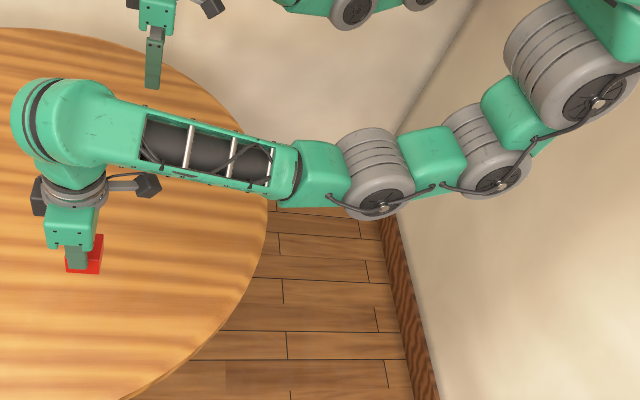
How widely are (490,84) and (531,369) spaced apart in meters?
0.737

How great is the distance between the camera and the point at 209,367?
141.7cm

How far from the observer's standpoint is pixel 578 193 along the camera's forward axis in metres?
1.050

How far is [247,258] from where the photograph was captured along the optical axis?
95.9cm

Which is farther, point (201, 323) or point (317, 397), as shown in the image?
point (317, 397)

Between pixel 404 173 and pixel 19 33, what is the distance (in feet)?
3.177

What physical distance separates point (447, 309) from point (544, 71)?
3.330 ft

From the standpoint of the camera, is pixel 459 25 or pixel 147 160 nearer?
pixel 147 160

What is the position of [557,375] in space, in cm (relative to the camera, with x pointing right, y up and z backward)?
(49.9, -36.9, -105.6)

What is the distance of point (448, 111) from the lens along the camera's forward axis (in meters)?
1.559

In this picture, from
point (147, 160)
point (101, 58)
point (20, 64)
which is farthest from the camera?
point (101, 58)

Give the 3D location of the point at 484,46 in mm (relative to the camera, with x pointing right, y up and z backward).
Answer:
(463, 432, -1413)

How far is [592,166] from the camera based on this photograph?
1022 mm

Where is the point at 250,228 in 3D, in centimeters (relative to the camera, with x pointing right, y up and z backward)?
(-13.9, -5.7, -100.1)

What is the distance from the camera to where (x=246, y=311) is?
1.551 meters

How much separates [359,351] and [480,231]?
55.3 cm

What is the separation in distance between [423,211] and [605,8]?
3.812ft

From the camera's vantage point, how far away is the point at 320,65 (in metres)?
1.603

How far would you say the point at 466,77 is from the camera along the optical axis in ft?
4.867

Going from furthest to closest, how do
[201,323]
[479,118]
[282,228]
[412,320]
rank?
[282,228] → [412,320] → [201,323] → [479,118]

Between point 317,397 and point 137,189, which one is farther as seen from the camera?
point 317,397

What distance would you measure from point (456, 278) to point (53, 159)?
1.183 meters

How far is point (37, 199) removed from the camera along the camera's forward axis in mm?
557
